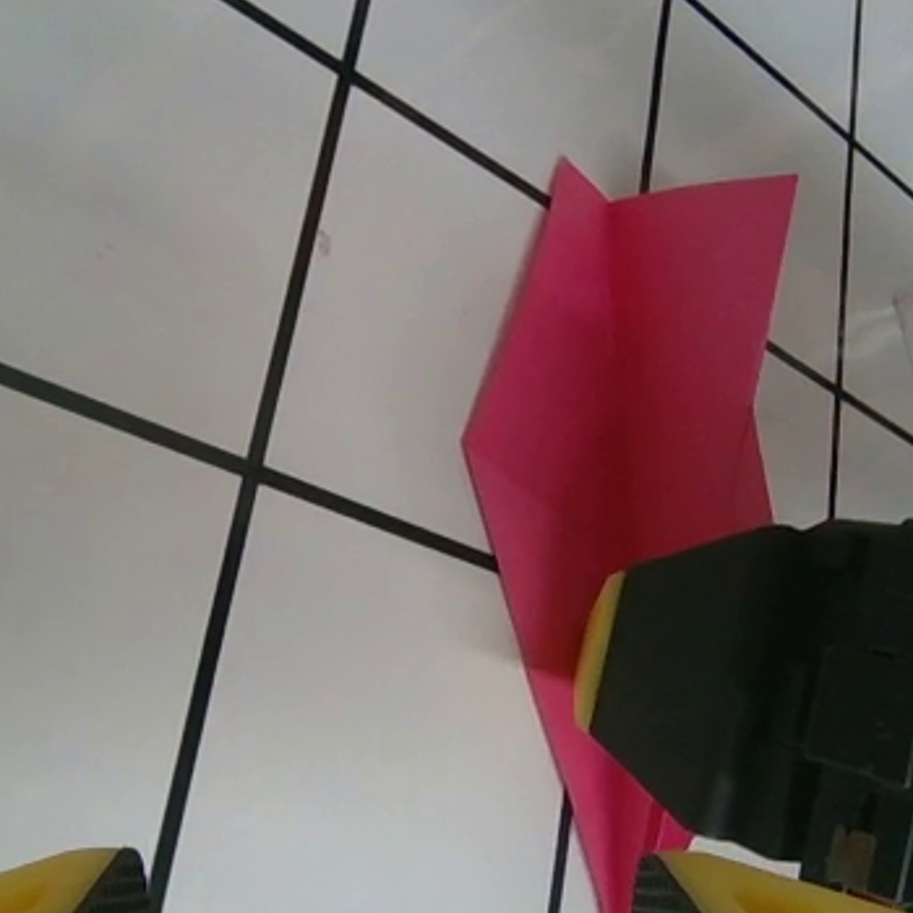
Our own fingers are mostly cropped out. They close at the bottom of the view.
**Question:** From fingertips to the pink paper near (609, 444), what's the distance? Measure in cm.
**Answer:** about 19.4 centimeters

